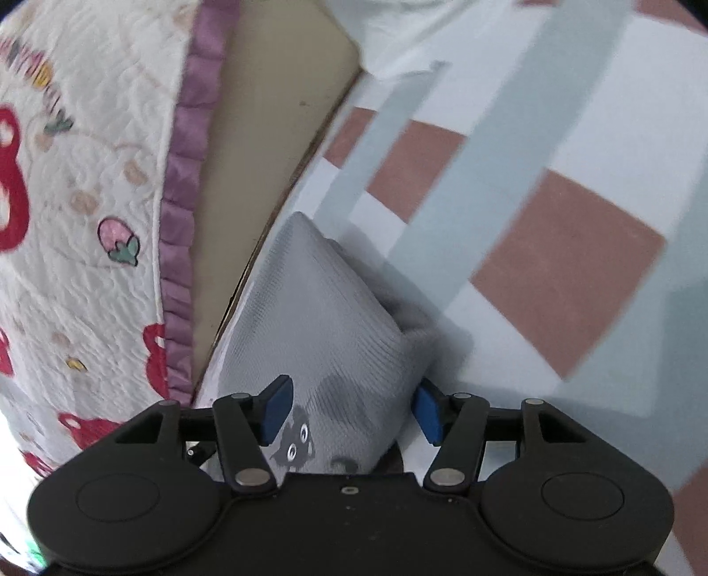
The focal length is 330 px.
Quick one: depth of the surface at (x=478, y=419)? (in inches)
3.1 inches

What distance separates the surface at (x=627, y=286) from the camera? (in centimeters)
7.2 centimeters

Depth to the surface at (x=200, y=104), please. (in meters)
0.283 meters

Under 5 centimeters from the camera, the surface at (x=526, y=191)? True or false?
false

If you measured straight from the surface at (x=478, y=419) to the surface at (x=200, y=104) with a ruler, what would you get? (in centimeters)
37.8 centimeters

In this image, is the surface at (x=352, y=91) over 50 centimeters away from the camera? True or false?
false

